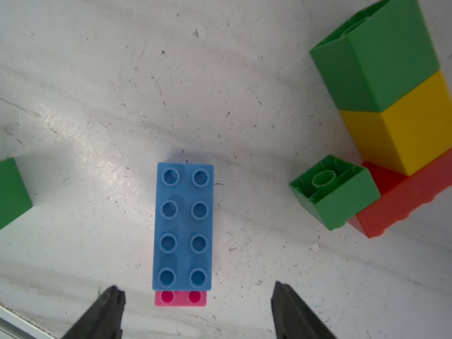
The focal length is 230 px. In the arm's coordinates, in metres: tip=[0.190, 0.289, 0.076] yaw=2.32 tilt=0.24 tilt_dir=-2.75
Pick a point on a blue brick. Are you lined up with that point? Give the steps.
Blue brick: at (182, 259)
Spot straight below the gripper: (195, 262)
Gap right in the image ≈ -0.006 m
Gap up in the image ≈ 0.001 m
Image right, in the arm's axes = (cos(yaw), sin(yaw)) = (cos(2.32), sin(2.32)) = (-0.681, 0.732)
Image up, in the arm's axes = (-sin(yaw), cos(yaw)) = (-0.732, -0.681)
Move = gap right × image right + gap up × image up = -0.006 × (-0.681, 0.732) + 0.001 × (-0.732, -0.681) = (0.003, -0.005) m
Target = tip + move = (0.190, 0.289) + (0.003, -0.005) = (0.193, 0.284) m
Length of the move = √(0.003² + (-0.005)²) = 0.006 m
Lined up (within 0.02 m)? 0.006 < 0.02, so yes
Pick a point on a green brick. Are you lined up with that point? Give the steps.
Green brick: at (375, 58)
Spot straight below the gripper: (195, 262)
Gap right in the image ≈ 0.083 m
Gap up in the image ≈ 0.094 m
Image right, in the arm's axes = (cos(yaw), sin(yaw)) = (cos(2.32), sin(2.32)) = (-0.681, 0.732)
Image up, in the arm's axes = (-sin(yaw), cos(yaw)) = (-0.732, -0.681)
Move = gap right × image right + gap up × image up = 0.083 × (-0.681, 0.732) + 0.094 × (-0.732, -0.681) = (-0.125, -0.003) m
Target = tip + move = (0.190, 0.289) + (-0.125, -0.003) = (0.065, 0.286) m
Length of the move = √((-0.125)² + (-0.003)²) = 0.125 m
Lined up (within 0.02 m)? 0.125 ≥ 0.02, so no
